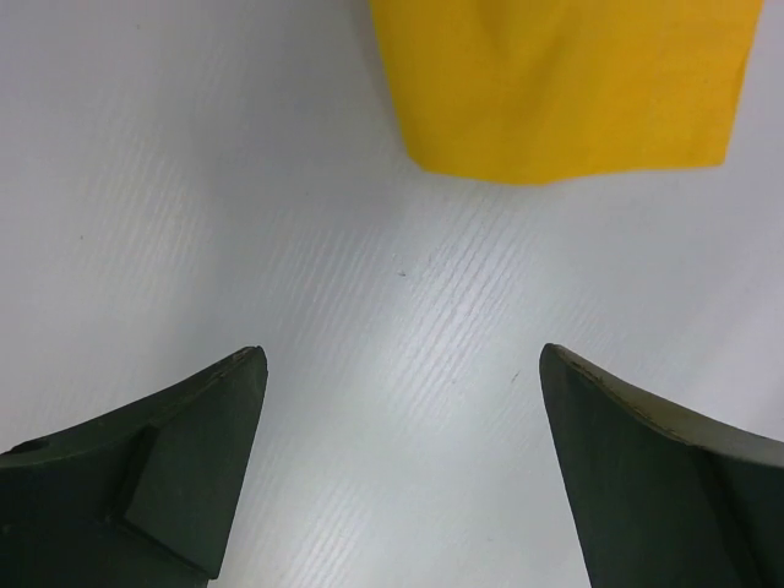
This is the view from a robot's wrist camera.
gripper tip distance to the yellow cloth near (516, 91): 12.7 centimetres
